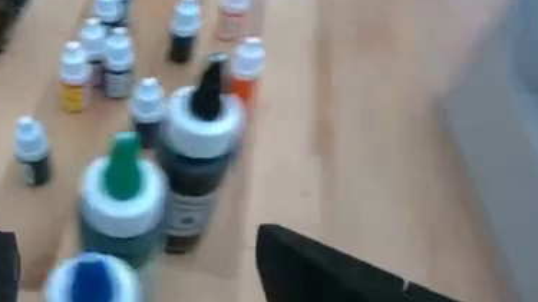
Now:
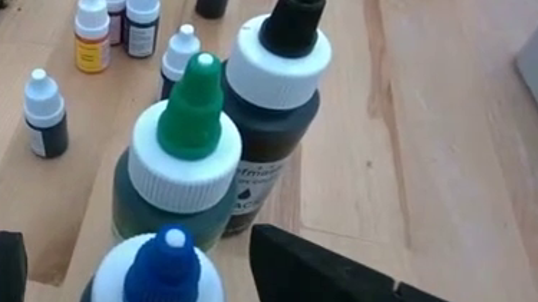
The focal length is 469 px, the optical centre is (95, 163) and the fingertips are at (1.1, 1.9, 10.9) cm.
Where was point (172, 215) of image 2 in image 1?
[115, 238]
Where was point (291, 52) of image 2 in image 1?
[208, 117]
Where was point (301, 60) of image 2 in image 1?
[215, 123]
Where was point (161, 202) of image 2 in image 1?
[105, 229]
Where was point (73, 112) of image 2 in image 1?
[58, 146]
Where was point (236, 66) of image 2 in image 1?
[168, 126]
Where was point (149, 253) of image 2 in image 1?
[77, 270]
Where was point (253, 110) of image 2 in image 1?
[183, 159]
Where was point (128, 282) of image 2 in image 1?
[73, 286]
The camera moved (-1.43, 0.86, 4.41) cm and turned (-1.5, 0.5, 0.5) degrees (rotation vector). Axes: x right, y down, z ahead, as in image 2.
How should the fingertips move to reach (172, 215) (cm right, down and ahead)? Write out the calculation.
In image 1: (115, 238)
Lens distortion: small
Corrected for the turn = (115, 238) rotated by (1.5, -0.5, -0.5) degrees = (111, 225)
Parallax in x = 111 - 172 = -61 px
Pixels from centre = 111 - 95 = 16 px
Depth = (focal length × move right - pixels from centre × move ahead) / parallax = (469 × (-1.43) - 16 × 4.41) / (-61) = (-670.67 - 70.56) / (-61) = -741.23 / (-61) = 12.2 cm
Right of the camera = (x - centre x) × depth / focal length = (172 - 95) × 12.2 / 469 = 2.0 cm
Down from the camera = (y - centre y) × depth / focal length = (215 - 163) × 12.2 / 469 = 1.4 cm
From the fingertips = (right, down, depth) - fingertips = (2.0, 1.4, 12.2) - (1.1, 1.9, 10.9) = (0.9, -0.5, 1.3) cm
If I closed now, would that point be between the fingertips? maybe
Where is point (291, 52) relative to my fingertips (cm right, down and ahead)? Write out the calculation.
In image 1: (208, 117)
Lens distortion: small
Corrected for the turn = (208, 117) rotated by (1.5, -0.5, -0.5) degrees = (204, 104)
Parallax in x = 204 - 291 = -87 px
Pixels from centre = 204 - 95 = 109 px
Depth = (focal length × move right - pixels from centre × move ahead) / parallax = (469 × (-1.43) - 109 × 4.41) / (-87) = (-670.67 - 480.69) / (-87) = -1151.36 / (-87) = 13.2 cm
Right of the camera = (x - centre x) × depth / focal length = (291 - 95) × 13.2 / 469 = 5.5 cm
Down from the camera = (y - centre y) × depth / focal length = (52 - 163) × 13.2 / 469 = -3.1 cm
From the fingertips = (right, down, depth) - fingertips = (5.5, -3.1, 13.2) - (1.1, 1.9, 10.9) = (4.4, -5.0, 2.3) cm
If I closed now, would that point be between the fingertips? no
